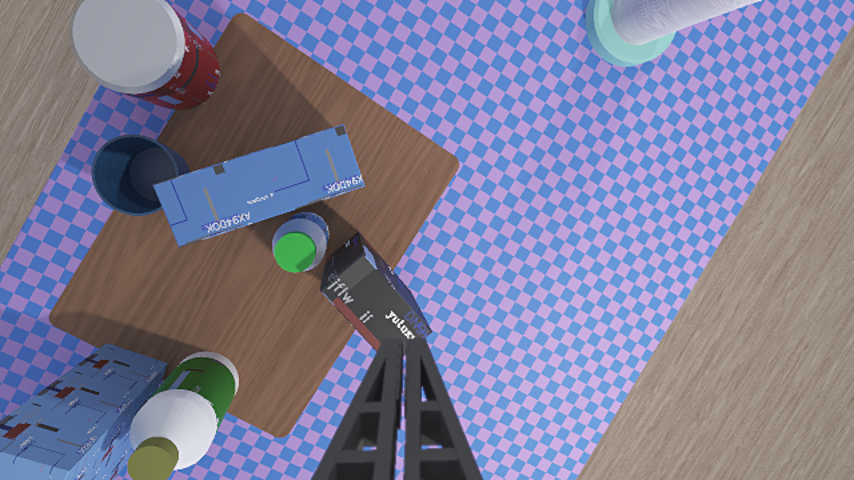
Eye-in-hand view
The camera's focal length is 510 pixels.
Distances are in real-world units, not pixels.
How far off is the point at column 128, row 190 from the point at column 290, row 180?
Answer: approximately 8.8 in
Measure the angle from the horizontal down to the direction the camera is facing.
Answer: approximately 78°
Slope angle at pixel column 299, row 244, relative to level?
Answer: approximately 1°
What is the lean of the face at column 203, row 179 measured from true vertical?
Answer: approximately 90°
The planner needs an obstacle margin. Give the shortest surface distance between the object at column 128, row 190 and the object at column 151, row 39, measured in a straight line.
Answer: approximately 1.1 in
